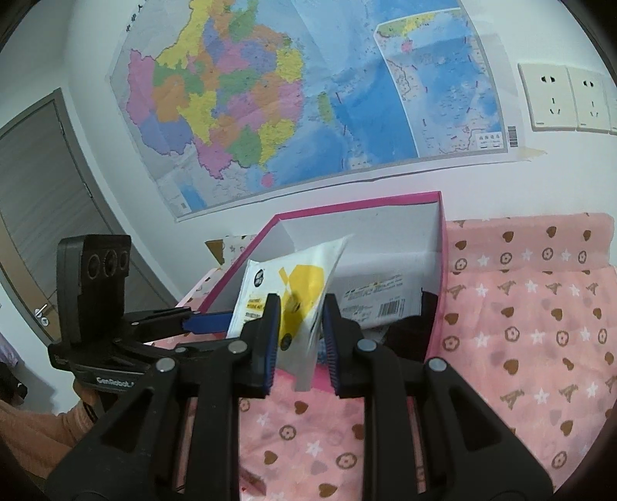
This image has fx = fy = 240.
front-most of the surface at (361, 243), the surface at (103, 229): the surface at (361, 243)
the surface at (421, 376) to the surface at (358, 268) dist: 326 millimeters
the surface at (421, 376) distance from lens: 62 millimeters
the surface at (358, 268) depth from viewpoint: 382 millimeters
the surface at (463, 288) z-depth: 256 millimeters
nearer to lens (the surface at (117, 361) / the surface at (363, 57)): the surface at (117, 361)
the surface at (363, 57) to the surface at (103, 229) straight line: 1525 millimeters
